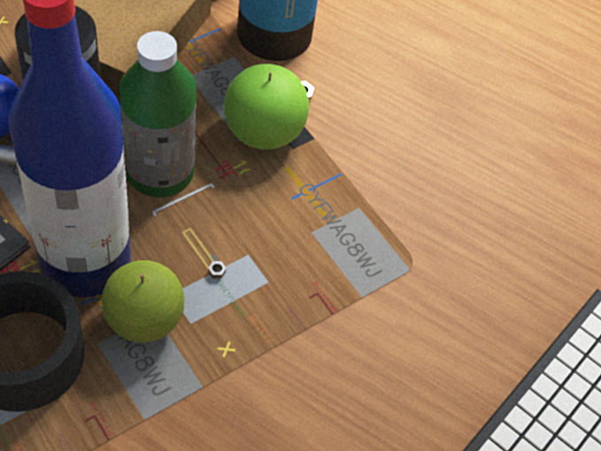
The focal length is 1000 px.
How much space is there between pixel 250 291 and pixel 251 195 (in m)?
0.10

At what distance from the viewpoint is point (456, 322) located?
0.84m

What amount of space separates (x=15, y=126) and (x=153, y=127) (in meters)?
0.15

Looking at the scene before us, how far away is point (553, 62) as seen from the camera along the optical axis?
102.4cm

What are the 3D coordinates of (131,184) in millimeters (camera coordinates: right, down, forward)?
(-149, -36, 884)

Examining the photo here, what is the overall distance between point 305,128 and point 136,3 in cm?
19.8

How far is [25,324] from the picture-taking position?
80.0 centimetres

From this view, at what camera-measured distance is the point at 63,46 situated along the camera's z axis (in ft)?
2.01

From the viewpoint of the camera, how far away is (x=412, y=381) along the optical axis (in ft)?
2.65

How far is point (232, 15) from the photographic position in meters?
1.01

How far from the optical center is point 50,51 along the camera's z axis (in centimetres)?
61.3

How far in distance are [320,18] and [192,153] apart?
249 millimetres

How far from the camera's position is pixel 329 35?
1013mm

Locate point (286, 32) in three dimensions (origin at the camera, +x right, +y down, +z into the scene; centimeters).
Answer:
(-1.4, -18.4, 95.5)

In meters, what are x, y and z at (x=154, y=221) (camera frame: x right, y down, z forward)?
(-0.127, -0.004, 0.867)

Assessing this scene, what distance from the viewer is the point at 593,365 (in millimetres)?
814
